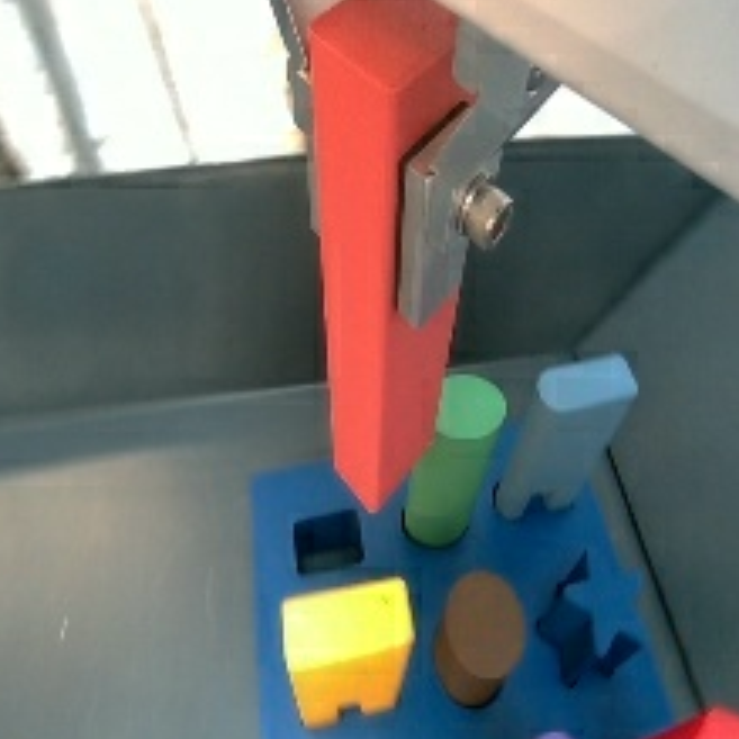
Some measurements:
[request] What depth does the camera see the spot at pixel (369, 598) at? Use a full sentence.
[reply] The picture puts the spot at pixel (369, 598) at a depth of 8.9 inches.
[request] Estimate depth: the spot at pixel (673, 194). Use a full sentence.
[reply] From the lens, the spot at pixel (673, 194) is about 15.8 inches away.
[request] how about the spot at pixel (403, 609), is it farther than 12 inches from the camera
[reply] nope
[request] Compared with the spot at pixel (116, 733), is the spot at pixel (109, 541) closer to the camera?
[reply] nope
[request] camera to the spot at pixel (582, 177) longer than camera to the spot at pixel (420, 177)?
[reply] yep
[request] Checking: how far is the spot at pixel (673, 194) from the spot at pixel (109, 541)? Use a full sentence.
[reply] From the spot at pixel (673, 194) to the spot at pixel (109, 541) it is 18.4 inches.
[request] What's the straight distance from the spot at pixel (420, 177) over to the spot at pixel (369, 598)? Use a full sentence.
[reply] distance from the spot at pixel (420, 177) to the spot at pixel (369, 598) is roughly 6.0 inches
